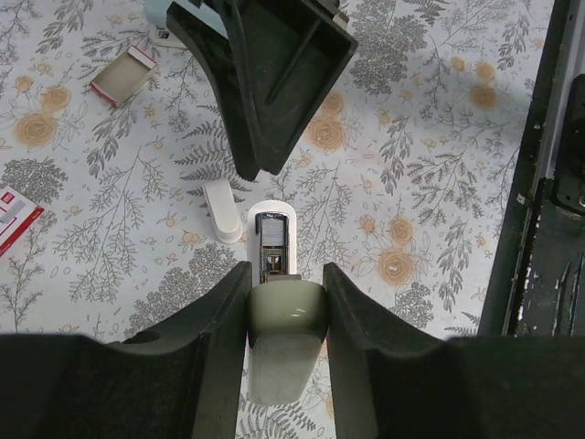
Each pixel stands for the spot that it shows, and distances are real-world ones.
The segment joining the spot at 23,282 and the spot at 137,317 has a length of 113 mm.
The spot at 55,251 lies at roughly 346 mm from the camera.
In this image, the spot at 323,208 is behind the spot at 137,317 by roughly 52 mm.
